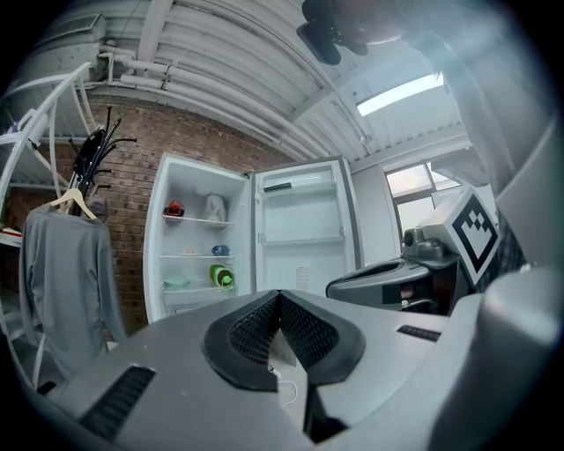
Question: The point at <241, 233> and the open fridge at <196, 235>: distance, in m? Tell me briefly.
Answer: Roughly 0.41 meters in a straight line.

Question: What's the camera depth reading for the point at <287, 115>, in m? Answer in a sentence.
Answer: It's about 1.65 meters away.

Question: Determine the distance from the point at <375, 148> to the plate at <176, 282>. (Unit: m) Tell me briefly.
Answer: Approximately 3.72 meters.

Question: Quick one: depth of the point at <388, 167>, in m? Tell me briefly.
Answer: About 2.42 meters.

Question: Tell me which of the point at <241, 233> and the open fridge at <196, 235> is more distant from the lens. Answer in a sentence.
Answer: The open fridge at <196, 235> sits farther back.

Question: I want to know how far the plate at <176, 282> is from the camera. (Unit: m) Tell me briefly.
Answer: About 0.62 meters from the camera.

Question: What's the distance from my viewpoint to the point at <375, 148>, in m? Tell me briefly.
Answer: Around 2.29 meters.

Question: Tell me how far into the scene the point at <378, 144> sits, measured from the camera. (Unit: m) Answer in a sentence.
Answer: That's 2.18 meters.

